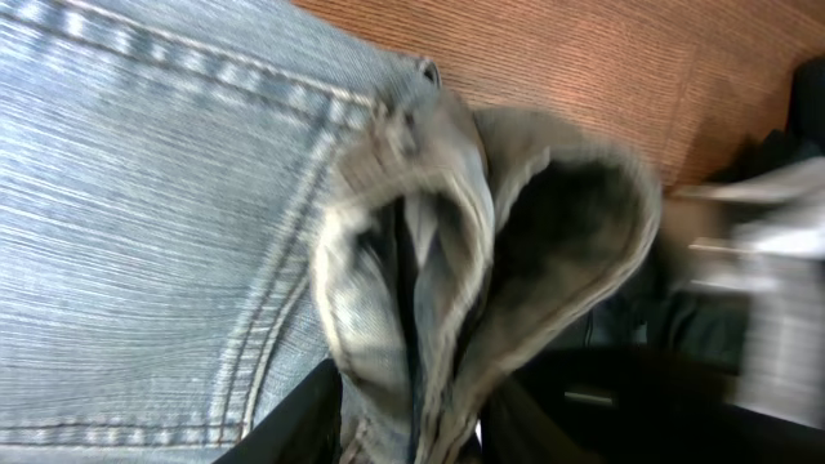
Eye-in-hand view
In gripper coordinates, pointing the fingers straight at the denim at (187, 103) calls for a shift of 9 centimetres left and 5 centimetres up.
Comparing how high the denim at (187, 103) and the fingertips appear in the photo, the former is higher.
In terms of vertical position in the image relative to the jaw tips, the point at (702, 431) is further down.
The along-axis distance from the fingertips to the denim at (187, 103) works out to 9 centimetres.
